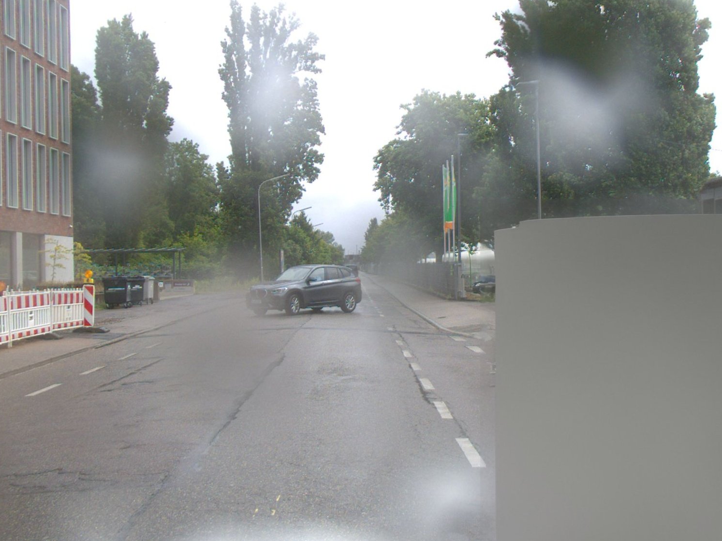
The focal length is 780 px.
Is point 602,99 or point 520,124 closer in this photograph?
point 602,99

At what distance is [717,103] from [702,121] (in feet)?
3.82

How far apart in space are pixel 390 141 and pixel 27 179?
23569 millimetres

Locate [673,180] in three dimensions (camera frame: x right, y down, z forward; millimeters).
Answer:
(8948, -2441, 22065)

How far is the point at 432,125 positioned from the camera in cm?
4608

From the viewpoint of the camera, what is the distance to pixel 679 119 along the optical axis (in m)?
22.0

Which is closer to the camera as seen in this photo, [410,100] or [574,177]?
[574,177]

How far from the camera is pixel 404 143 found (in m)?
48.5

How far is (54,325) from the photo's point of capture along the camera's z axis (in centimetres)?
1873

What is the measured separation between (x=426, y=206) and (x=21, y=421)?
4167 cm

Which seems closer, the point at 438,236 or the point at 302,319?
the point at 302,319

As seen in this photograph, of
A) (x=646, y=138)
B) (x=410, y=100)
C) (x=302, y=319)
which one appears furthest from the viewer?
(x=410, y=100)

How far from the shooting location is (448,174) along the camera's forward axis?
1723 inches

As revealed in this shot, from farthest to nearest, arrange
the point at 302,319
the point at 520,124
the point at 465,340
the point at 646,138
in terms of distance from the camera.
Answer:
the point at 520,124, the point at 646,138, the point at 302,319, the point at 465,340

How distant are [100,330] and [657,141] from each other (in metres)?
16.1

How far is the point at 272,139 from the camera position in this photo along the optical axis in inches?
3128

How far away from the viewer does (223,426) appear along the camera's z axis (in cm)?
692

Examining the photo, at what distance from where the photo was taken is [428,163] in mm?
46955

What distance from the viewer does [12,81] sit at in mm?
33139

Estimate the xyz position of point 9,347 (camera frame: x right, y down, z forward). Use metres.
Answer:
(-6.84, 1.43, 15.43)

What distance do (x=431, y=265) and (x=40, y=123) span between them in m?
22.7

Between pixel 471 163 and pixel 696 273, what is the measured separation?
82.8ft

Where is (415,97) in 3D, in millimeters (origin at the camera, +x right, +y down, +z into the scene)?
(3488, -10554, 49641)
